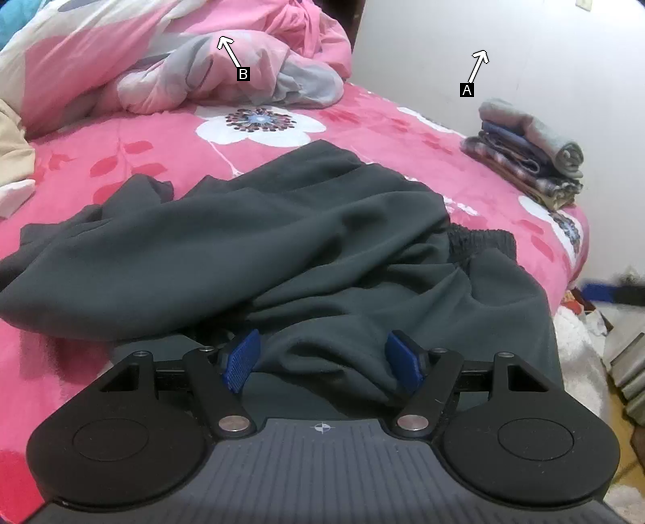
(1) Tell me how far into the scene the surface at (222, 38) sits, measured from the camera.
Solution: 39.4 centimetres
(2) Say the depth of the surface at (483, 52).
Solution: 110.2 centimetres
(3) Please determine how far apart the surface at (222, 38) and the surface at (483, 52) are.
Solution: 141.5 centimetres
